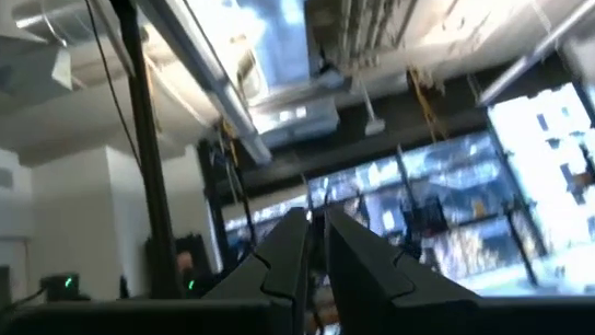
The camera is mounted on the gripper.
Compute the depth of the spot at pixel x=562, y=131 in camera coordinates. about 4305 mm
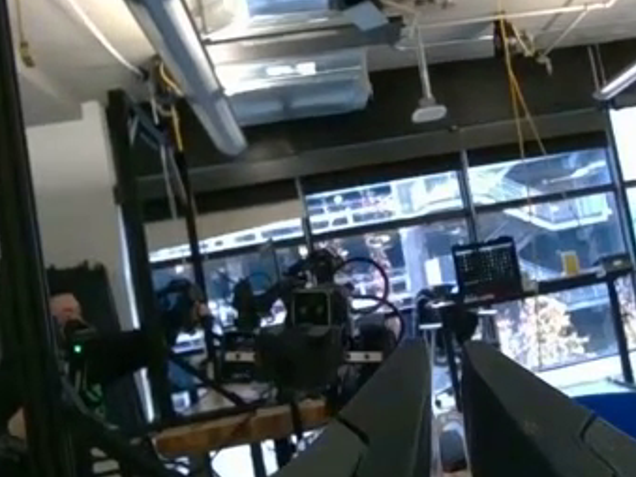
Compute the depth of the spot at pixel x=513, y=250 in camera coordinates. about 4486 mm
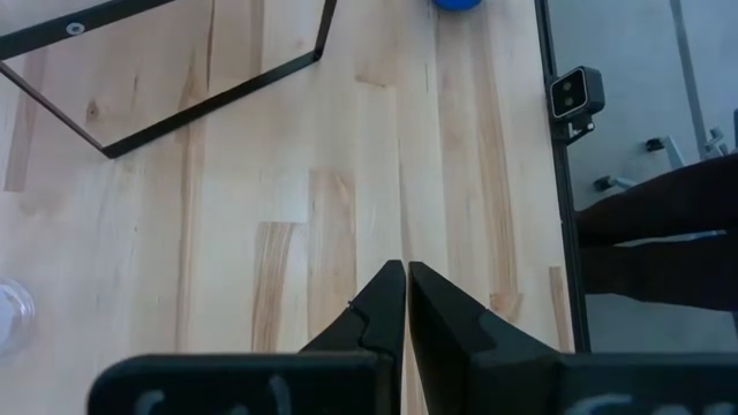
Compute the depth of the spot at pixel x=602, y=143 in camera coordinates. about 1410 mm
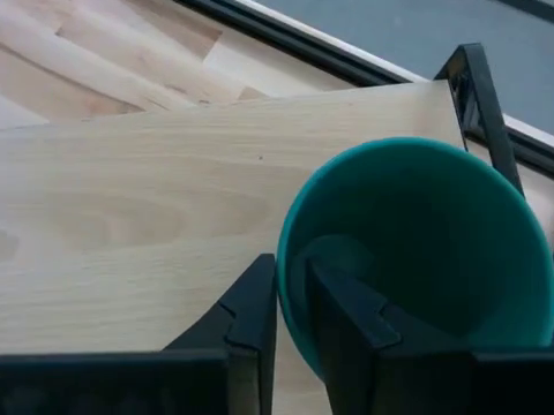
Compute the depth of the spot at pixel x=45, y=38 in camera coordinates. about 389 mm
